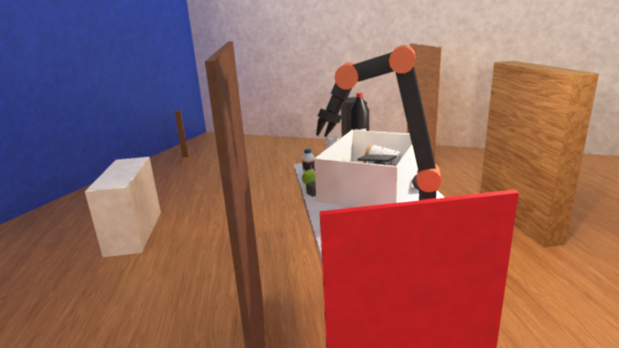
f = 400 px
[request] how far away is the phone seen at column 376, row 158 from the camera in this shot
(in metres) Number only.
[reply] 1.51
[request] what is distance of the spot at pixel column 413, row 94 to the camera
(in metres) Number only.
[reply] 1.14
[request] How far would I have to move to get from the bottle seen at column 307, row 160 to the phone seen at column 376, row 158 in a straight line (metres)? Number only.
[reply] 0.34
